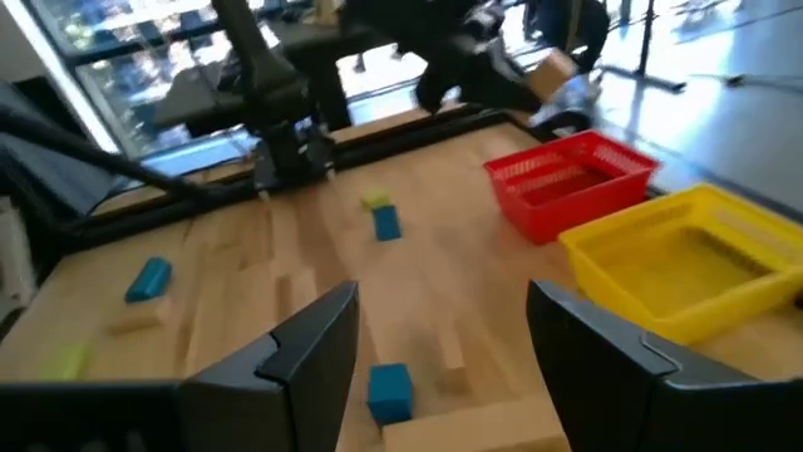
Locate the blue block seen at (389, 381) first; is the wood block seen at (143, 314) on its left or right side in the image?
left

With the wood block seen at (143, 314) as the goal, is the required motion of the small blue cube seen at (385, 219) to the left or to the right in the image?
left

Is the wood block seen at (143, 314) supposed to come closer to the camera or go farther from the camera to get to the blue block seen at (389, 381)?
closer

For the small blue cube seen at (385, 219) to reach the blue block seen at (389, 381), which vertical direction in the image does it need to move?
down

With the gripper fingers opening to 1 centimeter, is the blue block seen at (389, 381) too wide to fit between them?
yes

